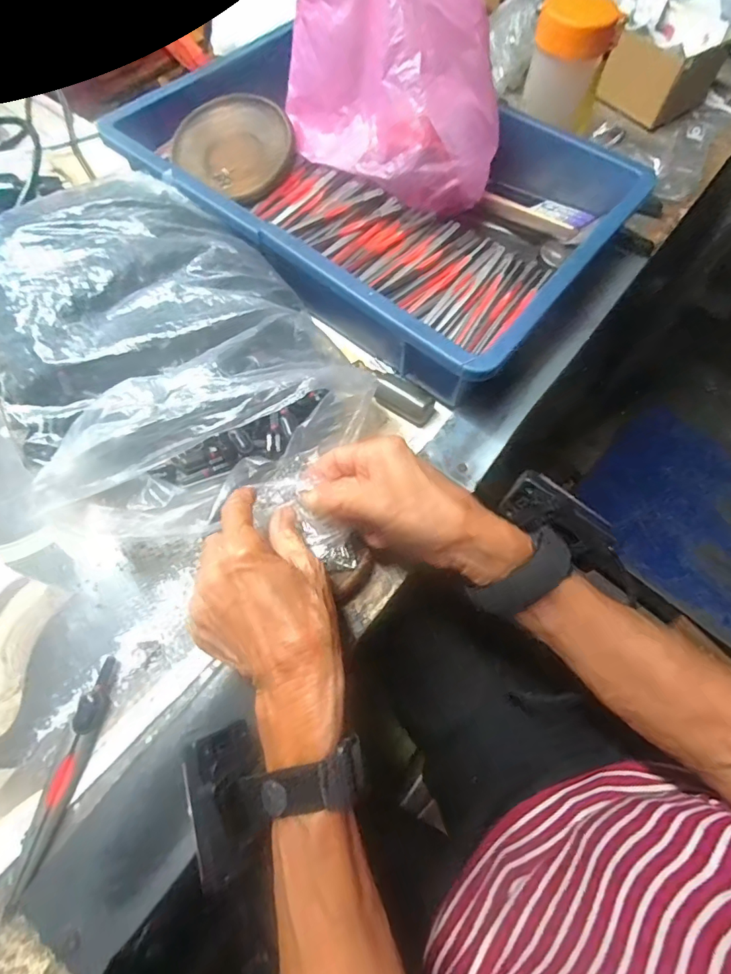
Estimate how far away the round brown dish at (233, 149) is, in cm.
43.9
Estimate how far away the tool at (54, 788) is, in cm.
28.3
